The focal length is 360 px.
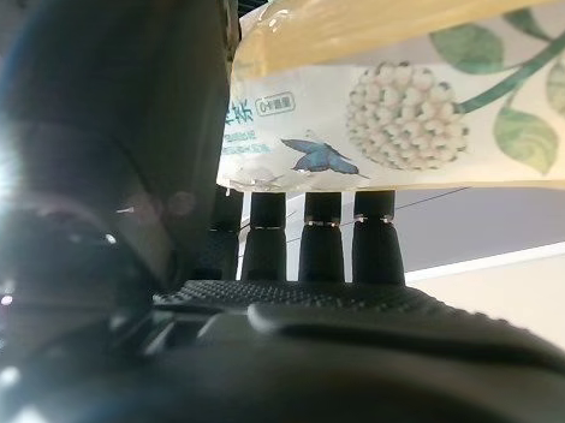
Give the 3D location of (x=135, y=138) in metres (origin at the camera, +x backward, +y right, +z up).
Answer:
(-0.049, -0.020, 0.010)

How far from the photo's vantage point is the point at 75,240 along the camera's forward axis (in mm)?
48

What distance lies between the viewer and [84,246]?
0.160 feet

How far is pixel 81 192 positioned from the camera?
0.05 metres

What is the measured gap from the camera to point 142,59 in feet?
0.16

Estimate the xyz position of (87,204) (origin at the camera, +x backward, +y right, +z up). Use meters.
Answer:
(-0.046, -0.026, 0.001)

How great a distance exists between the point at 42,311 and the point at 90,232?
0.046 feet

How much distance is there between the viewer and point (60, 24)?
0.156 ft

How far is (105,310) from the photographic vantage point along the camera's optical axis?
53mm

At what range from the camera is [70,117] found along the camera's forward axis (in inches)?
1.81

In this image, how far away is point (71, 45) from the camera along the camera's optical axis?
1.86 inches

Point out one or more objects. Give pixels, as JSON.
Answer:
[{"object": "tissue pack", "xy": [450, 60]}]
